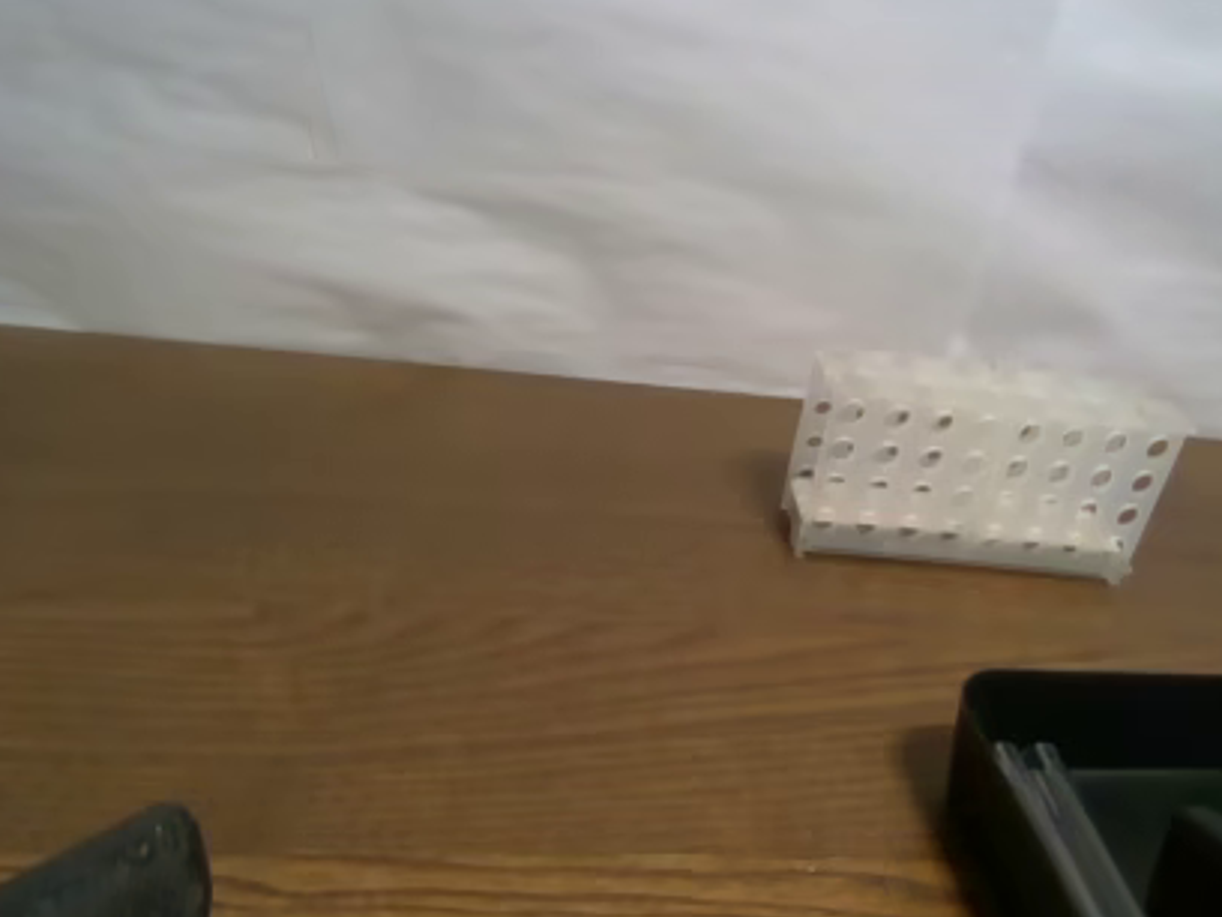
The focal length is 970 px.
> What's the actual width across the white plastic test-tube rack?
Approx. 104mm.
